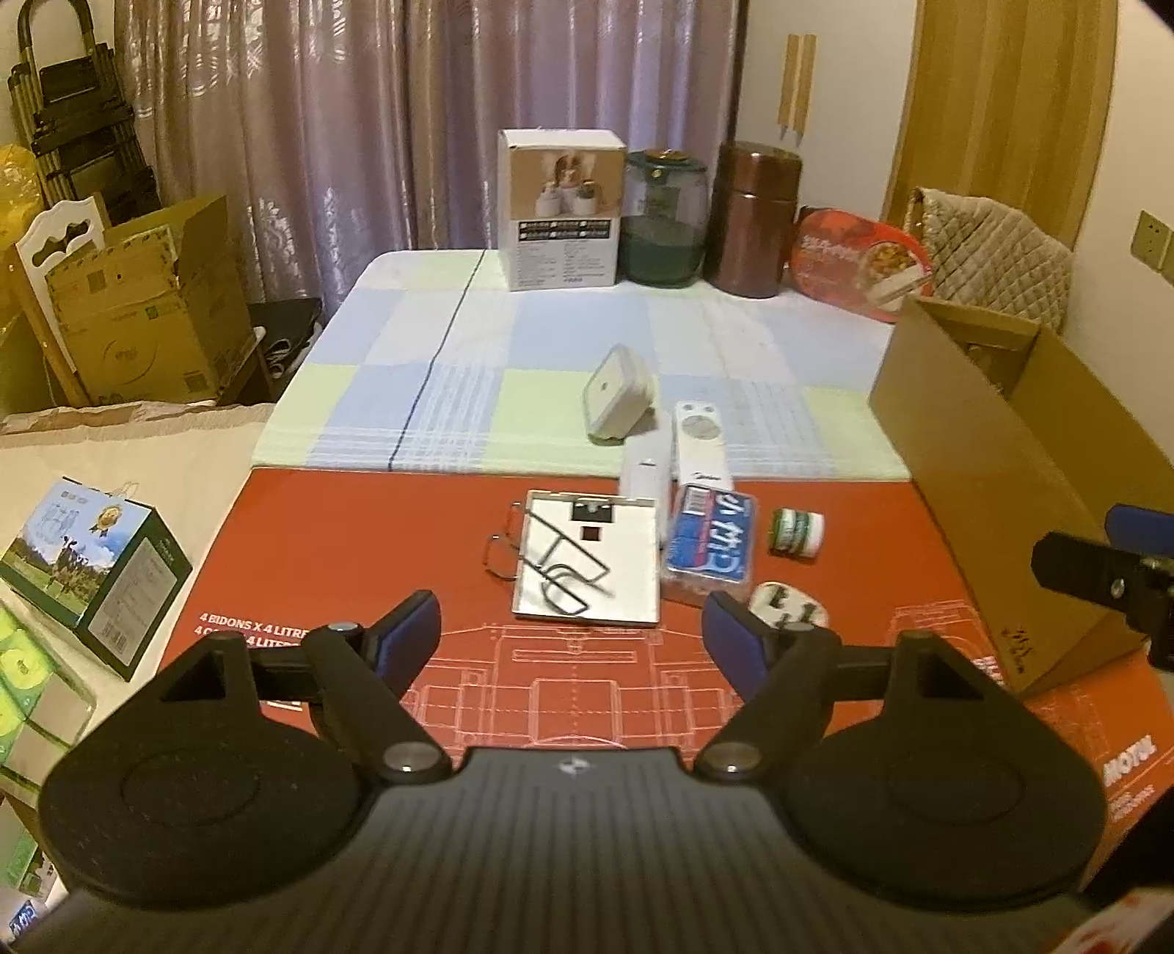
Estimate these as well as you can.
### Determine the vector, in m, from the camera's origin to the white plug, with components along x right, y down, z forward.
(0.132, 0.085, 0.311)

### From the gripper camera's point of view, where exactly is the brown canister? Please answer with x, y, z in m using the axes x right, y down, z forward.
(0.226, -0.304, 0.605)

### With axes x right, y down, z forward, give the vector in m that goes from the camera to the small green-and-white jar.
(0.152, 0.045, 0.351)

